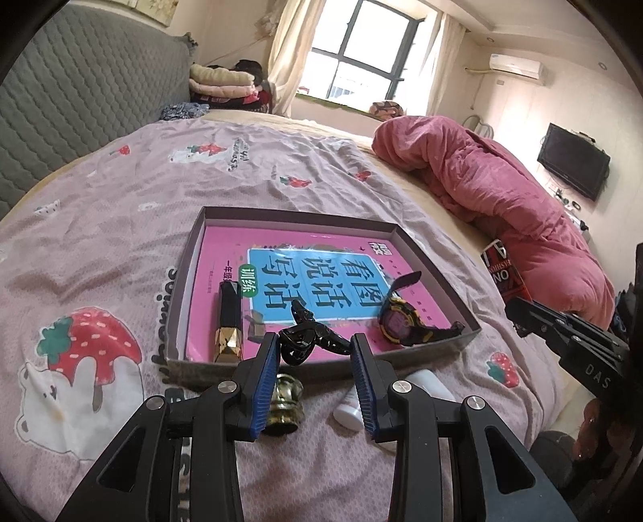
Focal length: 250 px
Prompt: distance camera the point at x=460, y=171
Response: The depth is 69.3 centimeters.

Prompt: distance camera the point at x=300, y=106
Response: The depth is 236.1 centimeters.

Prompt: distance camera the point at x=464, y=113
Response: The depth is 241.8 centimeters.

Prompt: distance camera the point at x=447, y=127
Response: The depth is 71.3 centimeters.

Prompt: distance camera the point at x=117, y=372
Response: The depth is 13.0 centimeters.

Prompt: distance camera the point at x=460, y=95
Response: The depth is 224.0 centimeters.

